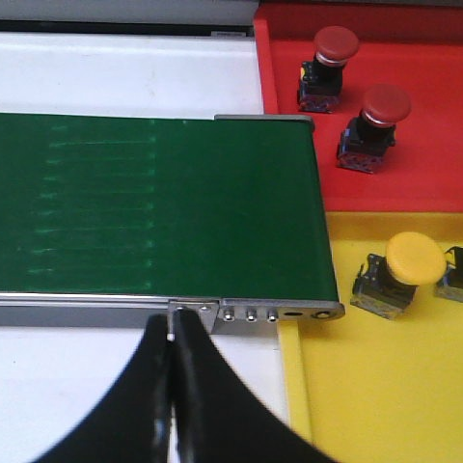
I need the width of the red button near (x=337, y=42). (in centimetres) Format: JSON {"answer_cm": 3.6}
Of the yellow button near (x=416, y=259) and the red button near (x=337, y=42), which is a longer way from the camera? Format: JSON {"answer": "red button"}
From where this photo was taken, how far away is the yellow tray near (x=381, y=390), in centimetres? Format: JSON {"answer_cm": 33.6}
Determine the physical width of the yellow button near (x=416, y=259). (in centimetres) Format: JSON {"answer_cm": 3.6}
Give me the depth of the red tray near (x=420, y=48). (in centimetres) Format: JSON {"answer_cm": 50.5}
